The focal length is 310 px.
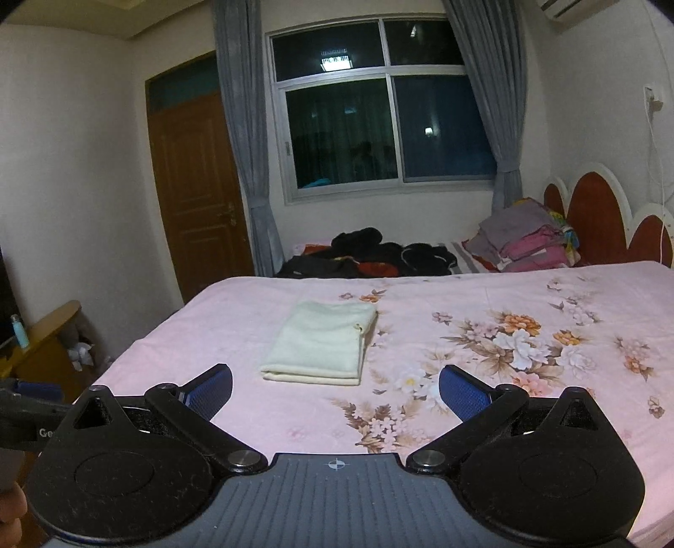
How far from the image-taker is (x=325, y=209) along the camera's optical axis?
2.294 meters

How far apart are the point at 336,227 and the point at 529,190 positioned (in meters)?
1.526

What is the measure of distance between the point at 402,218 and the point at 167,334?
6.213ft

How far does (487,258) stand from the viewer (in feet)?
5.704

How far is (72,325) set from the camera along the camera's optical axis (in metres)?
1.416

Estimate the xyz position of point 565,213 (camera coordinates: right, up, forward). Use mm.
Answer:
(1524, 523, 1640)

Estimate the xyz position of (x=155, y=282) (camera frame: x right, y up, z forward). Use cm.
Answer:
(-163.2, 8.5, 250.3)

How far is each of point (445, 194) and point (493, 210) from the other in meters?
0.392

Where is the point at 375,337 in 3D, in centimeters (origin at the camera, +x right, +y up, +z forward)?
(8.2, -9.7, 65.9)

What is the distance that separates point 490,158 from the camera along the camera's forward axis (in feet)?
6.589

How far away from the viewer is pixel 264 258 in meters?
2.312

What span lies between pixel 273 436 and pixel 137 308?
245.3 centimetres

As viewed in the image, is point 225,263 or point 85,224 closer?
point 85,224

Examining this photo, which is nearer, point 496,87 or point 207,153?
point 496,87

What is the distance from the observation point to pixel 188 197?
93.18 inches

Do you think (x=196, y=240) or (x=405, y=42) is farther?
(x=196, y=240)

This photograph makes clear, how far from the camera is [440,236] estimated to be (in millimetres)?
2240

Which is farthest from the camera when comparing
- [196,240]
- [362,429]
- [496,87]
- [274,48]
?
[196,240]

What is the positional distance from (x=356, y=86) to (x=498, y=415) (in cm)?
244.0

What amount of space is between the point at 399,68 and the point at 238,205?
1.637 m

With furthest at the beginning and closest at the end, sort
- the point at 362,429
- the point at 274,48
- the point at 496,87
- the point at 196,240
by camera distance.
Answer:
1. the point at 196,240
2. the point at 274,48
3. the point at 496,87
4. the point at 362,429

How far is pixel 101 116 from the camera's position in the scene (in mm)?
1688

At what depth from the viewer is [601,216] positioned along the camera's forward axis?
123.5 cm
